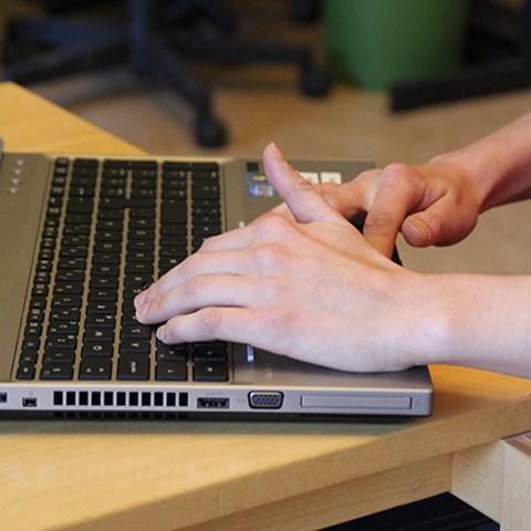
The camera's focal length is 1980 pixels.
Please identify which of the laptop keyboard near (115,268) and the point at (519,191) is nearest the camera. laptop keyboard near (115,268)
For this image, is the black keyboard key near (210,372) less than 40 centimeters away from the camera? no
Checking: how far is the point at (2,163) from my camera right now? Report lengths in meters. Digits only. 1.189
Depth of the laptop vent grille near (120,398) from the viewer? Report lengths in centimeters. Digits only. 96.9
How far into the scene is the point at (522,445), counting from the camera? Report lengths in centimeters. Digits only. 102.2
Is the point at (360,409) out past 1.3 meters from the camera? no
